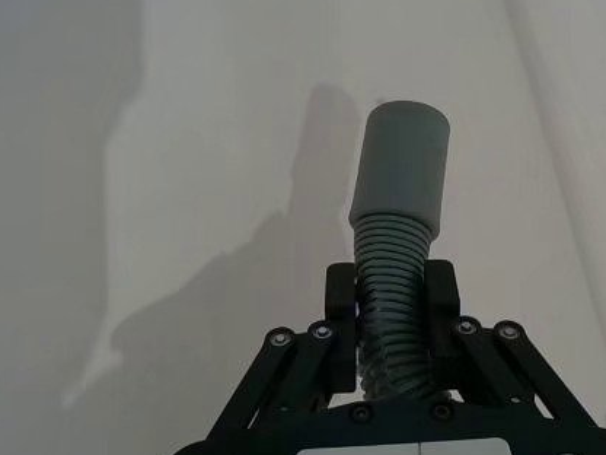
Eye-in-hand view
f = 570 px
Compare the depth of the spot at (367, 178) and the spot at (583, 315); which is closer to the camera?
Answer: The spot at (367, 178)
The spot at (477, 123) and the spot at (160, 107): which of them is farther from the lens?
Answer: The spot at (477, 123)
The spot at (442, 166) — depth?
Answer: 177 mm
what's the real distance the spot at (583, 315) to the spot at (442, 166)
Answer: 167 mm
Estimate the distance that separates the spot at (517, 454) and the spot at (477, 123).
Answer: 181 mm
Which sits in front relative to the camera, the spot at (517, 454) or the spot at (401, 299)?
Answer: The spot at (517, 454)
